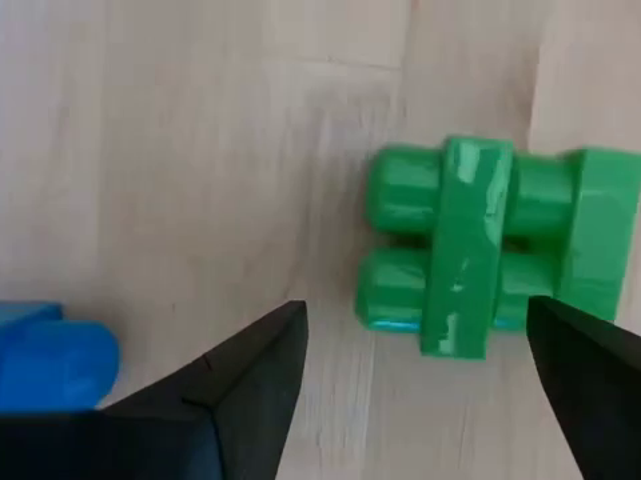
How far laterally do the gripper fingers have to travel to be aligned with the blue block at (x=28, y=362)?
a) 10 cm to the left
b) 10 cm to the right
a
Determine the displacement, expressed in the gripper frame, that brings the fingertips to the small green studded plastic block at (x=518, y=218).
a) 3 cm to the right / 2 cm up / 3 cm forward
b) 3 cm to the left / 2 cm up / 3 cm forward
a
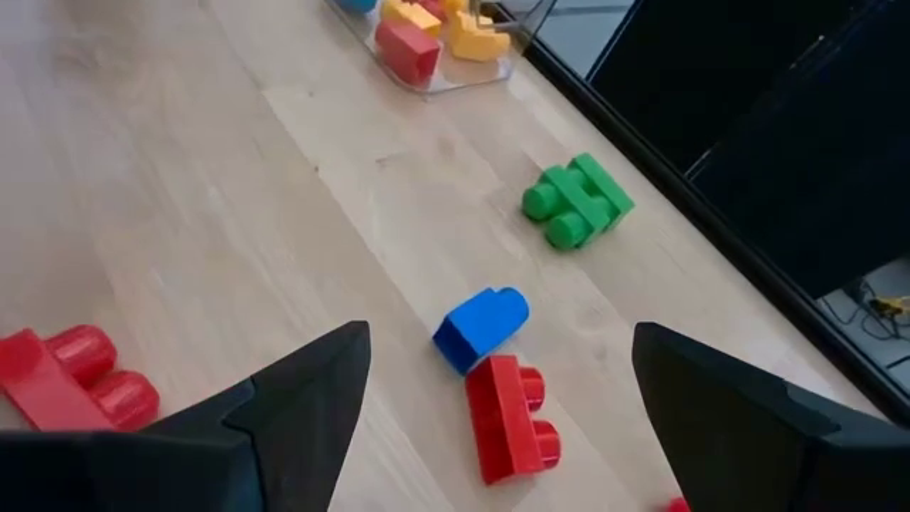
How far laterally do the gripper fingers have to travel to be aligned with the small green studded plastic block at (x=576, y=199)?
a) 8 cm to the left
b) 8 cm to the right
b
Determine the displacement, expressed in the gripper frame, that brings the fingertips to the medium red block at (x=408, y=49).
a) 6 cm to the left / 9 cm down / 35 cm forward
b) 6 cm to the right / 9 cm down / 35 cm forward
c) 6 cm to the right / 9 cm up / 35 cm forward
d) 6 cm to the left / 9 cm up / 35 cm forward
d
